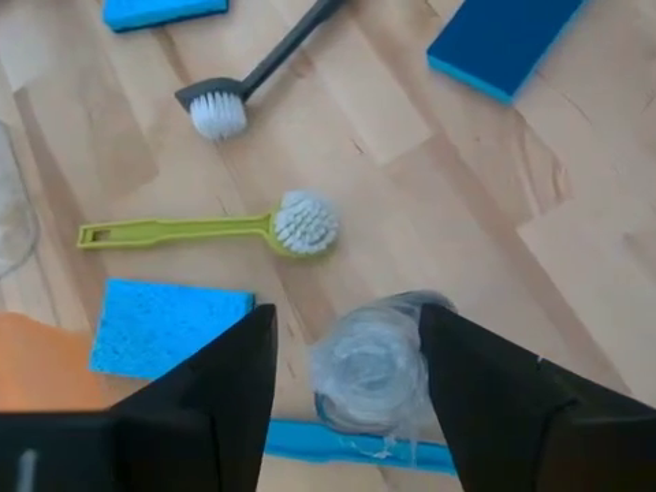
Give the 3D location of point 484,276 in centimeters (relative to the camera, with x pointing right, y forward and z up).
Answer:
(9.2, 26.5, -1.8)

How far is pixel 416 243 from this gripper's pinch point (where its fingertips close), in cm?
17.5

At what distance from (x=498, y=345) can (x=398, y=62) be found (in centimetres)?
27.3

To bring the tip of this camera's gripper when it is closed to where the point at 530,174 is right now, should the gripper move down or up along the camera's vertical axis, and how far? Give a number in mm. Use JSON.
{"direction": "up", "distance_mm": 64}

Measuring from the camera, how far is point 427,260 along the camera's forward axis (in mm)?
273

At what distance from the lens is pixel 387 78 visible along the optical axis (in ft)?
1.01

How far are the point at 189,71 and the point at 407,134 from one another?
0.18 meters

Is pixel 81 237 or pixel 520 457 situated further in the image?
pixel 81 237

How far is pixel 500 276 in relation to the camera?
263mm

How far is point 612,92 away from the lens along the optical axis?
0.28 metres

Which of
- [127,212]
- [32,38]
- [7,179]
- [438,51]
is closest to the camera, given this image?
[438,51]

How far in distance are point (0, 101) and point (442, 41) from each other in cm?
37.1

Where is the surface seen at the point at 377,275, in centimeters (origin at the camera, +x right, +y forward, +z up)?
(3.1, 27.7, -1.8)

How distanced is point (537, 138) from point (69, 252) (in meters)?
0.34

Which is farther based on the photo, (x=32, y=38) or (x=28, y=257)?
(x=32, y=38)

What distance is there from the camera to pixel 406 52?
1.021 ft

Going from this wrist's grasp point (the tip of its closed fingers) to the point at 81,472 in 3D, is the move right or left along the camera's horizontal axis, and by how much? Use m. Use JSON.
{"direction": "left", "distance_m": 0.025}

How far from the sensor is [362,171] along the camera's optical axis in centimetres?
29.5

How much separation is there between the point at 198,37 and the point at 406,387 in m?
0.34

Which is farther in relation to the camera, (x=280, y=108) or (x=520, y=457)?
(x=280, y=108)

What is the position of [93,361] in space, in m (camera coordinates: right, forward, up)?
(-0.153, 0.281, -0.075)

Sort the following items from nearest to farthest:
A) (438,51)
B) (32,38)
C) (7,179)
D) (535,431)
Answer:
(535,431) < (438,51) < (7,179) < (32,38)

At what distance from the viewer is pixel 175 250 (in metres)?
0.31

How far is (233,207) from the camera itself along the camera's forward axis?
0.31 meters

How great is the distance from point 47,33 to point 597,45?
43.8cm

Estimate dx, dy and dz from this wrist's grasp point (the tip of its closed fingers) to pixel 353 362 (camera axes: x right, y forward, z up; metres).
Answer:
(0.000, -0.004, -0.008)

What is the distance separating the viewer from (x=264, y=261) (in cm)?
29.2
